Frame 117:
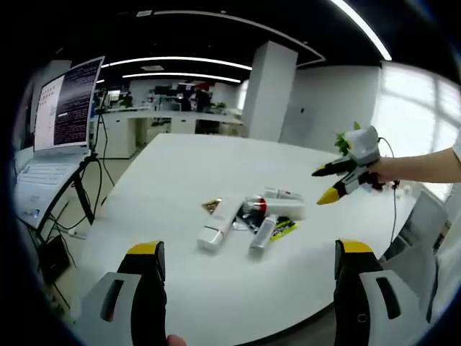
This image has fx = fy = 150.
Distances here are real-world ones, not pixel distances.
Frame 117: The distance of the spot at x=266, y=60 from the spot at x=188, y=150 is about 2567 mm.
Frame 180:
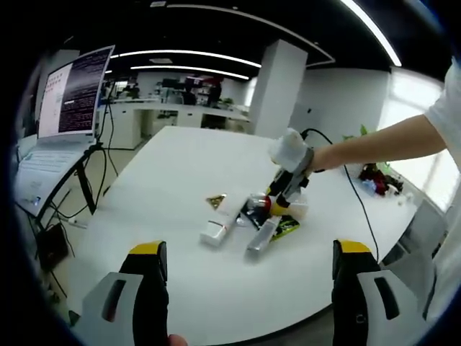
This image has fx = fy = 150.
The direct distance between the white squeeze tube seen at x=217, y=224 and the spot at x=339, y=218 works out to 393 mm.
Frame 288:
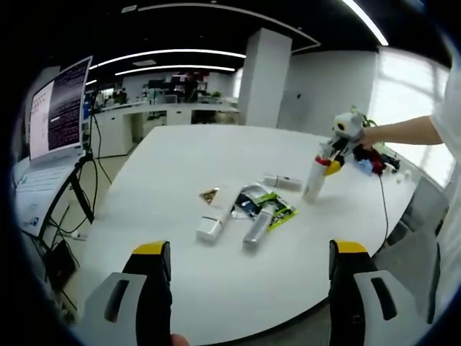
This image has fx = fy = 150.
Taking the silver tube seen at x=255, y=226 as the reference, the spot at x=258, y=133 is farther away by 746 mm.
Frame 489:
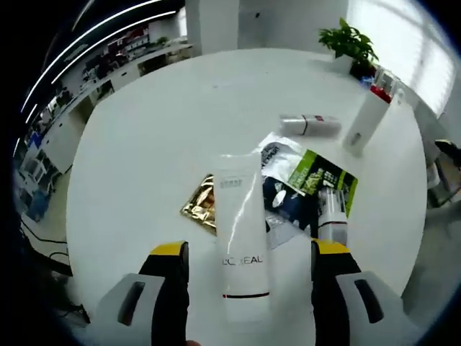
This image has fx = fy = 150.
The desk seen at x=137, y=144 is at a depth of 231 mm.
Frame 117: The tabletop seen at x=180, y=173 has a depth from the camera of 498 mm.
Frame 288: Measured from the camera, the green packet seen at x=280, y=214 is 345 mm away.
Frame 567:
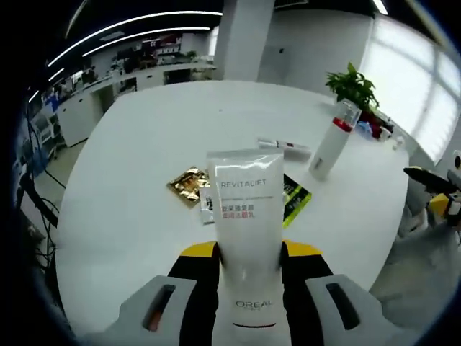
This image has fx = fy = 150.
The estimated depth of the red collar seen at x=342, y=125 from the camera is 214 mm.
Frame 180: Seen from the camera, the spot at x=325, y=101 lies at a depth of 2546 mm.
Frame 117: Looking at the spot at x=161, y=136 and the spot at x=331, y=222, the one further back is the spot at x=161, y=136.
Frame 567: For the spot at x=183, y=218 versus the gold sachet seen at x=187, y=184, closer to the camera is the spot at x=183, y=218.
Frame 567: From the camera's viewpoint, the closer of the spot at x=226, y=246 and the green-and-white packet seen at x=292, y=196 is the spot at x=226, y=246.
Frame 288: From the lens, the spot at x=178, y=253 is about 220 mm away.
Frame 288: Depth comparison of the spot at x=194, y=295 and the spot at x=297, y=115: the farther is the spot at x=297, y=115.
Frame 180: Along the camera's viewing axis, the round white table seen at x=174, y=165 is 483 mm out.
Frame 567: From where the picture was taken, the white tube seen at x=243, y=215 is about 84 mm away.
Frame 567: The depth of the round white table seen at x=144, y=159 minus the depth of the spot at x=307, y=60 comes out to -1673 mm.
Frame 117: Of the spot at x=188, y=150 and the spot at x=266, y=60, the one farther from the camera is the spot at x=266, y=60.
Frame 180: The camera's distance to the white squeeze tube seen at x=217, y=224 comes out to 272 mm.
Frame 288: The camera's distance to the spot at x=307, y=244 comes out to 275 mm.
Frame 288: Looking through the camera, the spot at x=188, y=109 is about 2022 mm away.
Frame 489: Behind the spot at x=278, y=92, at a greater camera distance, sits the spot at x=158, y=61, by 1407 mm.
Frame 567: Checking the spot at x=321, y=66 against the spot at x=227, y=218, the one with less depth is the spot at x=227, y=218.
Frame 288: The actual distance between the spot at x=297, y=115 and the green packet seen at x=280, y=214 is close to 3246 mm.
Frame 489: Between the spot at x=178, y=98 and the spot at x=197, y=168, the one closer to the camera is the spot at x=197, y=168.
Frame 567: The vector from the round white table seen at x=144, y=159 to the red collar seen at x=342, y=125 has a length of 379 mm.
